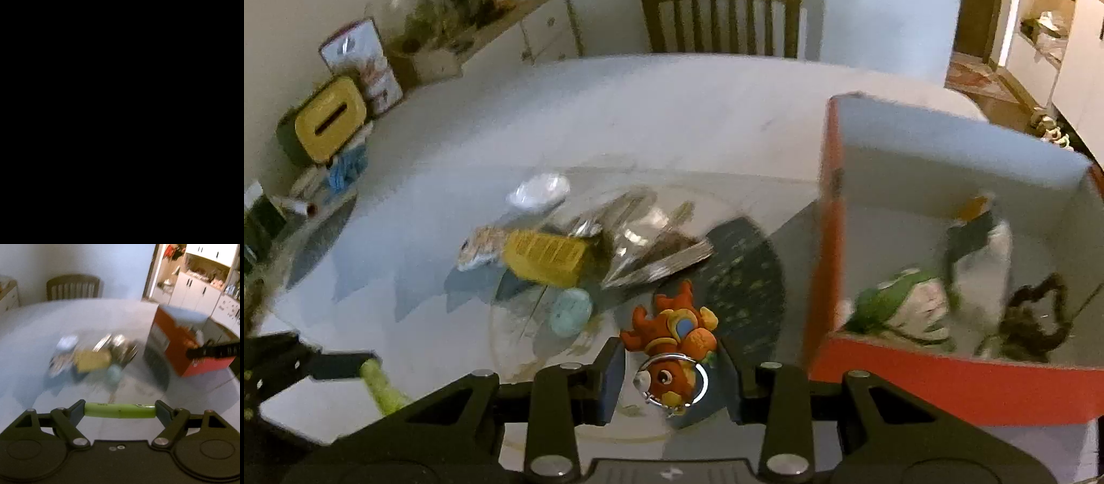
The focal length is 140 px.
[INFO] the green marker near [119, 410] z-depth: 5.3 in
[INFO] the red box near [172, 336] distance from viewpoint: 13.8 in
[INFO] distant one of point [79, 427], point [216, 314]: point [216, 314]
[INFO] more distant: point [216, 417] or point [89, 295]: point [89, 295]
[INFO] farther object (point [46, 326] | point [93, 310]): point [93, 310]
[INFO] point [81, 294] observed depth: 42.7 in
